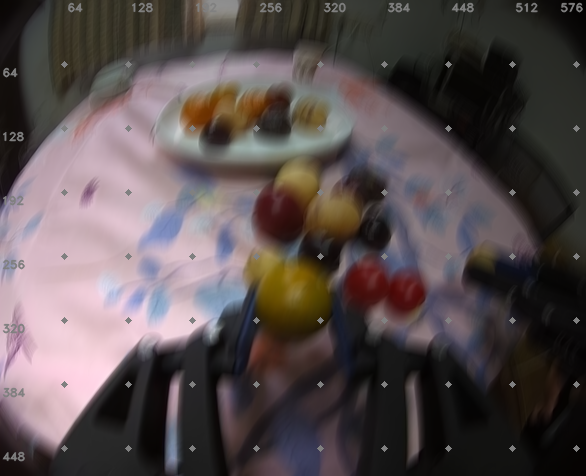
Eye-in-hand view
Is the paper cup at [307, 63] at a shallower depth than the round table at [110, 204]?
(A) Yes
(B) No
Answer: (B)
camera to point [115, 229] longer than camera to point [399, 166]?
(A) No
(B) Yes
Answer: (A)
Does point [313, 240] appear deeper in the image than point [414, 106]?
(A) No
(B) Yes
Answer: (A)
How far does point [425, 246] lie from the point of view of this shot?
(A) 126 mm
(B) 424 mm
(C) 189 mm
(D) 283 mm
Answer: (C)
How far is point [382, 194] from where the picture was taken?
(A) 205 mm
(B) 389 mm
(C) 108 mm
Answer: (A)
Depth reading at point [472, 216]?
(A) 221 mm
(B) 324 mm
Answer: (A)
